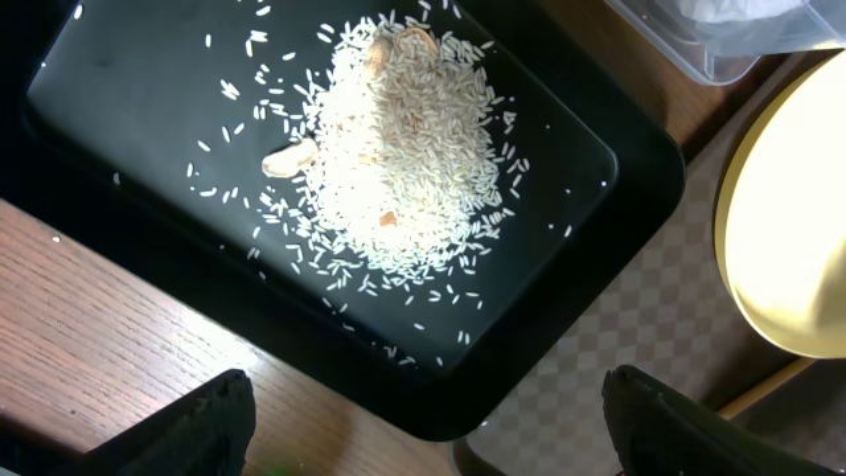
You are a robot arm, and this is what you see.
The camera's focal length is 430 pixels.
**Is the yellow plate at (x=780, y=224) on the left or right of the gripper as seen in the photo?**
right

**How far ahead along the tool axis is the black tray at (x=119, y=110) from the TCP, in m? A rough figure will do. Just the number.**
0.13

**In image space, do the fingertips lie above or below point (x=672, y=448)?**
above

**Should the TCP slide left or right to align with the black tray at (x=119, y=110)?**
left

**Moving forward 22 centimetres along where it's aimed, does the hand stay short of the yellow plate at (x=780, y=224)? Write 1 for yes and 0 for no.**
0

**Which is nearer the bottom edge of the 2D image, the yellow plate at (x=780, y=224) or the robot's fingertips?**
the robot's fingertips

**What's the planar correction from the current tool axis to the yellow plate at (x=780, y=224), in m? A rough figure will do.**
0.21 right, then 0.03 down

